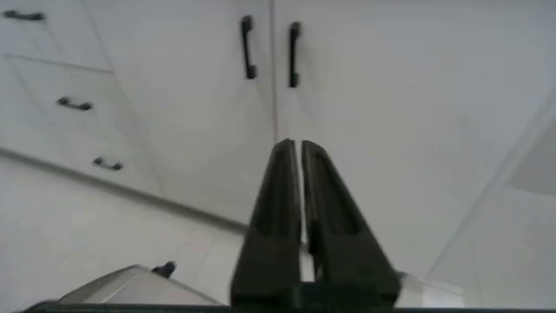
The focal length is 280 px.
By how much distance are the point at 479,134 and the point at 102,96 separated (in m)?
0.819

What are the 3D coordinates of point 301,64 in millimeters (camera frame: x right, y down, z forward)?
(46, -152, 471)

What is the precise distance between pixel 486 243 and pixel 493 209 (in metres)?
0.102

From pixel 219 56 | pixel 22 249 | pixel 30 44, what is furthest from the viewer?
pixel 22 249

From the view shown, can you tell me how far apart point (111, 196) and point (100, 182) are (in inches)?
4.34

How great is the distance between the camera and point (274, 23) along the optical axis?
44.3cm

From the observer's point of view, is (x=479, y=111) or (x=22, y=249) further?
(x=22, y=249)

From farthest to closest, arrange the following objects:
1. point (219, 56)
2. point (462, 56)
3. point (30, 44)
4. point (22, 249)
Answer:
point (22, 249)
point (30, 44)
point (219, 56)
point (462, 56)

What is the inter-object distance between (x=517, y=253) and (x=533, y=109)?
341 mm

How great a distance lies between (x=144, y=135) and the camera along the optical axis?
2.467 feet

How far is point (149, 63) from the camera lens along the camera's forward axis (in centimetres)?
58.8

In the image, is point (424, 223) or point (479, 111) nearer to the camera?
point (479, 111)

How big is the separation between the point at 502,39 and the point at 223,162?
1.862 ft

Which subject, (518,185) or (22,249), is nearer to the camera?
(518,185)

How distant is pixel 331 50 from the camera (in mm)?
439

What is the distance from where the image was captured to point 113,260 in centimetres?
89.1

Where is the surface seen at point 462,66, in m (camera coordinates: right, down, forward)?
(0.263, -0.125, 0.389)

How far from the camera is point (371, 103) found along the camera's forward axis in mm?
470

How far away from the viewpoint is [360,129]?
50.9cm

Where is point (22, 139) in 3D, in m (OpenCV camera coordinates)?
(-0.943, -0.061, 1.051)

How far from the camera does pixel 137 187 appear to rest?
0.951 metres

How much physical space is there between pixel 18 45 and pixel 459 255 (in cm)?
117.7

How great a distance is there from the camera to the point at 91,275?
2.816 feet
